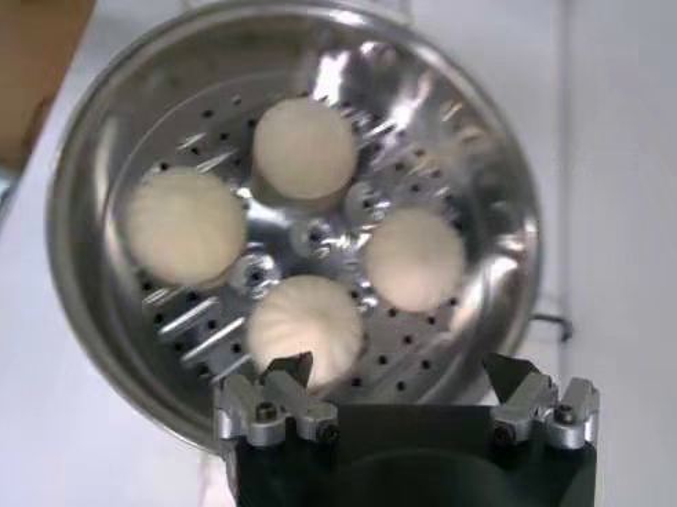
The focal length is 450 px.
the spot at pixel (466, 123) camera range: 33.6 centimeters
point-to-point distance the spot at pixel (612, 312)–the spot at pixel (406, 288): 37.4 centimeters
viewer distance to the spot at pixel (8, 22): 125.3 centimeters
